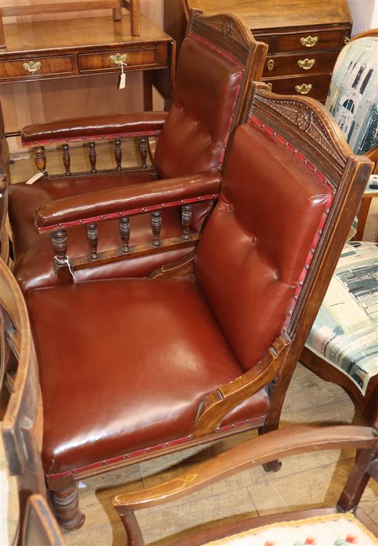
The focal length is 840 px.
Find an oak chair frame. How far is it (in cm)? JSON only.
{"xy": [308, 296], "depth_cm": 187.1}
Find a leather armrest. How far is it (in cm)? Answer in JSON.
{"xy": [126, 201], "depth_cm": 220.3}
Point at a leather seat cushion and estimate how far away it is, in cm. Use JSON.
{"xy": [126, 365], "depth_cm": 196.0}
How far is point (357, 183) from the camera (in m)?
1.727
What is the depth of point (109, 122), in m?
2.705
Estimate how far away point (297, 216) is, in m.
1.806
